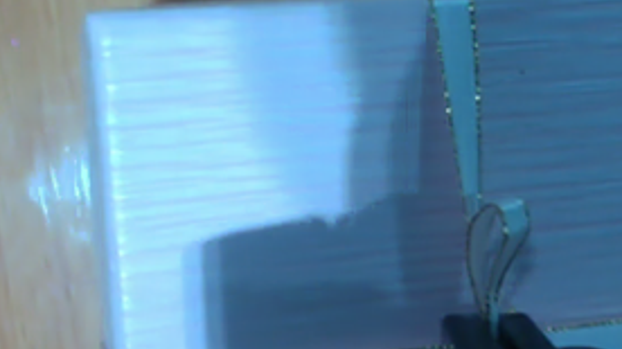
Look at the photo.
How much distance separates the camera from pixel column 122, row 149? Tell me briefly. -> Approximately 17.1 centimetres.
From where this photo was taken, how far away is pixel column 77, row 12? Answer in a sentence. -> I'd estimate 29.2 centimetres.
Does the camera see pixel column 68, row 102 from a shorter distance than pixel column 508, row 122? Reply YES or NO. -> NO
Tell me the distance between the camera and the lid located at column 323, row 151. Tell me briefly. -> About 17.5 centimetres from the camera.
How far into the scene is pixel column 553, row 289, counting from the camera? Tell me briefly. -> Depth: 18.3 centimetres.
